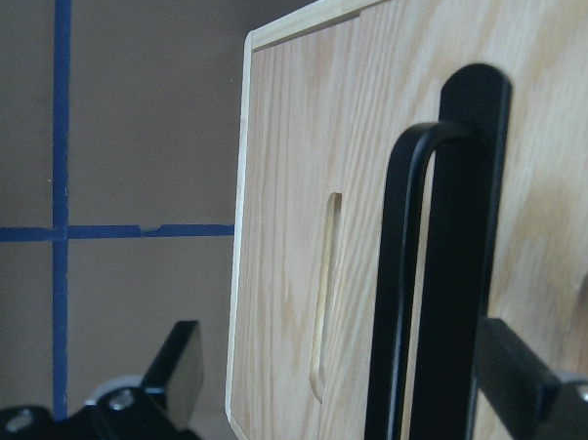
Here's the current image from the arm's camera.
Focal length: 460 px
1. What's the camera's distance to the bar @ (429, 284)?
Close to 17.9 centimeters.
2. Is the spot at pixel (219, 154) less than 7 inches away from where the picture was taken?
Nope.
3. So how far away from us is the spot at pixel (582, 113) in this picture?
It's 13.9 centimeters away.
